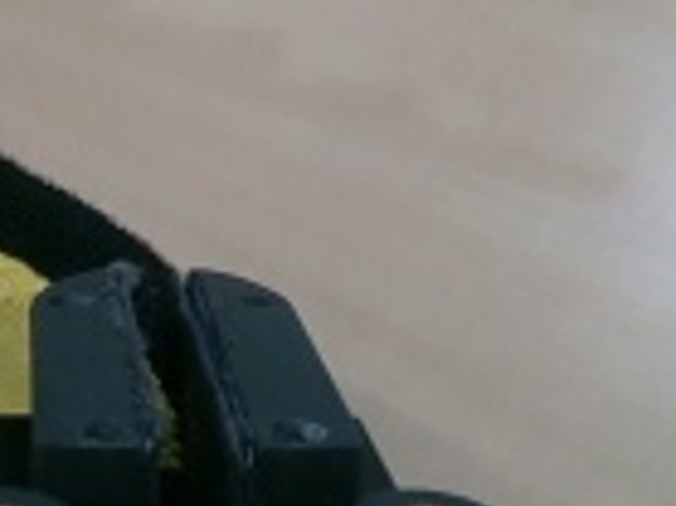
Input: Tell me the distance from the camera to the point at (192, 104). No need to be exact.
Output: Estimated at 268 mm.
Input: how far between the point at (192, 104) and the point at (391, 372)
No need to be exact.
Output: Approximately 90 mm.
Input: What's the difference between how far the point at (216, 128) is and how far the point at (542, 440) is from the camera? No need to be exact.
Output: The point at (216, 128) is farther by 46 mm.
Input: What's the distance from my viewpoint to the point at (547, 488)? No need to be exact.
Output: Estimated at 210 mm.
Input: I need the actual distance from the point at (673, 124) to the point at (216, 128), not the on-screen one. No need to be exact.
Output: Somewhere around 108 mm.
